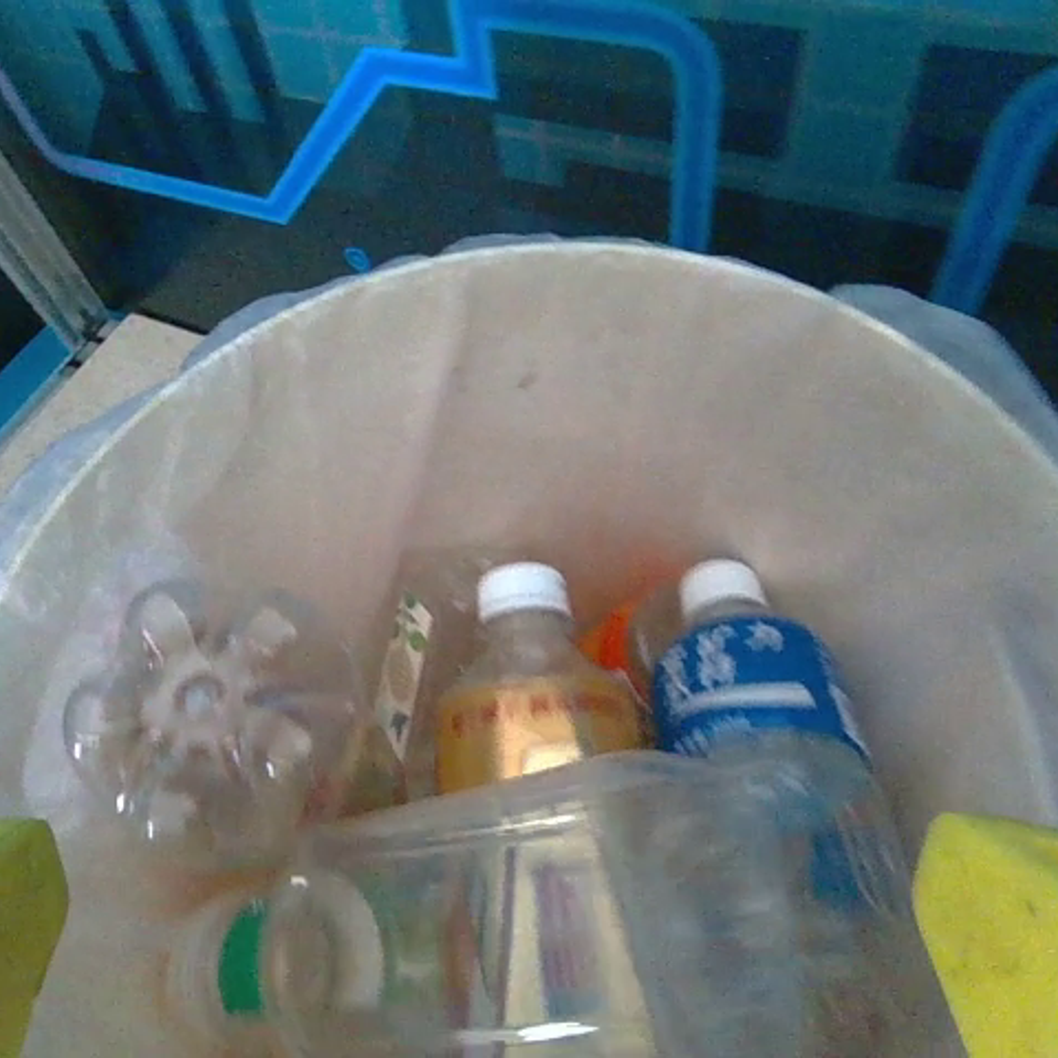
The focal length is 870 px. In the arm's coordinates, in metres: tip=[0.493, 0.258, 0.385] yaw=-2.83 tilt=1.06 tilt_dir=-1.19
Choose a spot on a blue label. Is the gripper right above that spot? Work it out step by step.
Blue label: pixel (746, 673)
Spot straight below the gripper: (566, 1005)
Error right in the picture ≈ 0.059 m
Error up in the picture ≈ 0.090 m
Picture right, in the arm's axes = (cos(yaw), sin(yaw)) = (cos(-2.83), sin(-2.83)) = (-0.952, -0.307)
Picture up, in the arm's axes = (-sin(yaw), cos(yaw)) = (0.307, -0.952)
Move = error right * picture right + error up * picture up = 0.059 * (-0.952, -0.307) + 0.090 * (0.307, -0.952) = (-0.029, -0.104) m
Goal = tip + move = (0.493, 0.258) + (-0.029, -0.104) = (0.464, 0.154) m
Distance to move = sqrt((-0.029)^2 + (-0.104)^2) = 0.108 m
Lined up (within 0.02 m)? 0.108 >= 0.02, so no
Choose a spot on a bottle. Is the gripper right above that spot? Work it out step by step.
Bottle: pixel (530, 710)
Spot straight below the gripper: (566, 1005)
Error right in the picture ≈ -0.006 m
Error up in the picture ≈ 0.076 m
Picture right, in the arm's axes = (cos(yaw), sin(yaw)) = (cos(-2.83), sin(-2.83)) = (-0.952, -0.307)
Picture up, in the arm's axes = (-sin(yaw), cos(yaw)) = (0.307, -0.952)
Move = error right * picture right + error up * picture up = -0.006 * (-0.952, -0.307) + 0.076 * (0.307, -0.952) = (0.029, -0.071) m
Goal = tip + move = (0.493, 0.258) + (0.029, -0.071) = (0.522, 0.187) m
Distance to move = sqrt(0.029^2 + (-0.071)^2) = 0.077 m
Lined up (within 0.02 m)? 0.077 >= 0.02, so no
